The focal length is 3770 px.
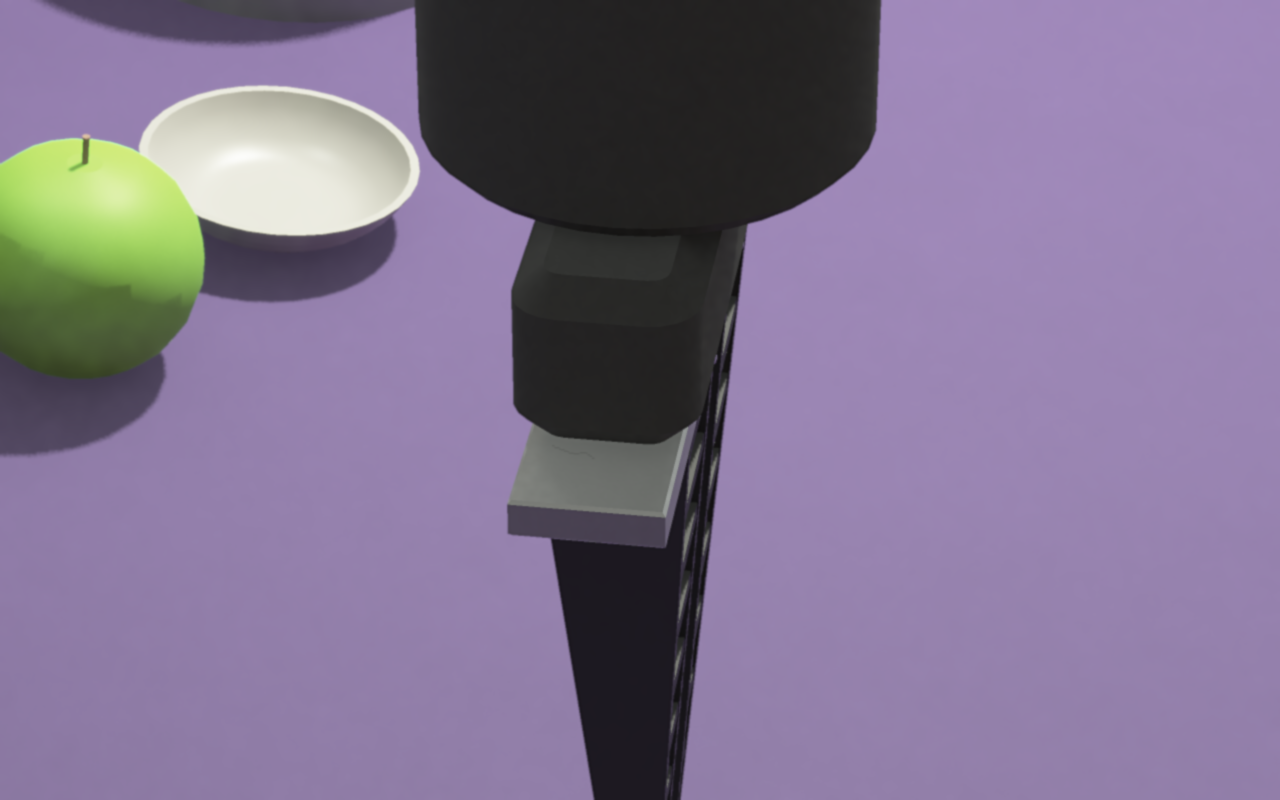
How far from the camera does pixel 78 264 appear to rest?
1219 mm

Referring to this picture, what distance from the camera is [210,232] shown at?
1.325 meters

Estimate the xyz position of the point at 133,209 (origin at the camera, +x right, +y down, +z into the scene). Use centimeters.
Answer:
(-16.5, -6.2, 122.9)

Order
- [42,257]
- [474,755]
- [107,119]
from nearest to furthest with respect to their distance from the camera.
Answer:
1. [474,755]
2. [42,257]
3. [107,119]

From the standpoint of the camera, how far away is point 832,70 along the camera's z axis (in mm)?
530

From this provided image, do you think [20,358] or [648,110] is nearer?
[648,110]

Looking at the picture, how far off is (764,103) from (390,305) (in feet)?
2.660

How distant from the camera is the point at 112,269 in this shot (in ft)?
4.010

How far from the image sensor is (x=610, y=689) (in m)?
0.584

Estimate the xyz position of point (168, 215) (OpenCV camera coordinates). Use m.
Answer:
(-0.155, -0.061, 1.239)

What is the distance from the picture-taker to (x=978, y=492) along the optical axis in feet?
4.199

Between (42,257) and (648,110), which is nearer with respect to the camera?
(648,110)

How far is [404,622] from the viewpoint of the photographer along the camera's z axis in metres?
1.184

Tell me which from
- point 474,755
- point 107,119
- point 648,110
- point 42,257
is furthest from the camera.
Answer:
point 107,119

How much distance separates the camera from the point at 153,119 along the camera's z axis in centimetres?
140.9

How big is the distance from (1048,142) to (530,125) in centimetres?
97.1

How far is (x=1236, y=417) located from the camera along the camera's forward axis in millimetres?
1337

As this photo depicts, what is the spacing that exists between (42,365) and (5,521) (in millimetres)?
66

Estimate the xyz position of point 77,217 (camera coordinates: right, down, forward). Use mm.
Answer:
(-182, -59, 1221)

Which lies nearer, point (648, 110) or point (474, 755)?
point (648, 110)

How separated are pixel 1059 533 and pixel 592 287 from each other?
759 mm

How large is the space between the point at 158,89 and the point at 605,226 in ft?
3.014

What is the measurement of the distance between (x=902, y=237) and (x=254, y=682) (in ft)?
1.199
